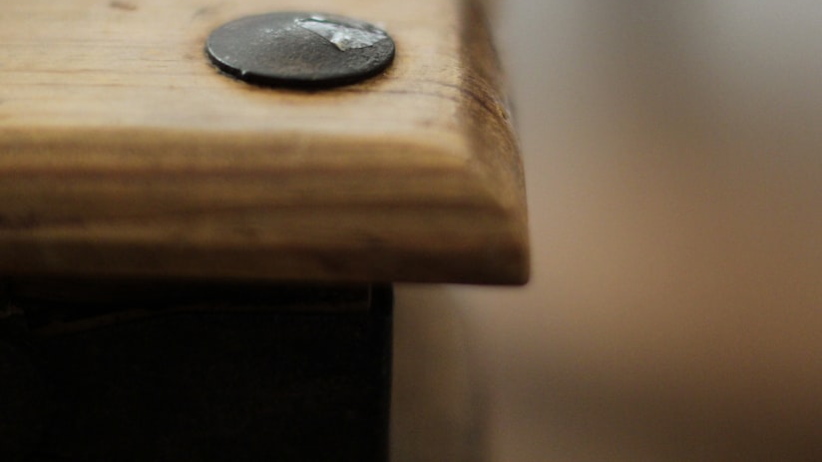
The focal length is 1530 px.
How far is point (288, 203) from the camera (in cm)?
18.0
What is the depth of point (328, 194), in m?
0.179
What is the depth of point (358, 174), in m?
0.179
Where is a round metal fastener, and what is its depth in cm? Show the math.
Pixel: (299, 49)
Edges: (205, 47), (395, 51)
Span in the image = √((395 − 205)² + (51 − 47)²) = 190 px
Physical span ≈ 2.5 cm
Depth = focal length × physical span ÷ span in the image = 1530 × 2.5 ÷ 190 = 20.1 cm
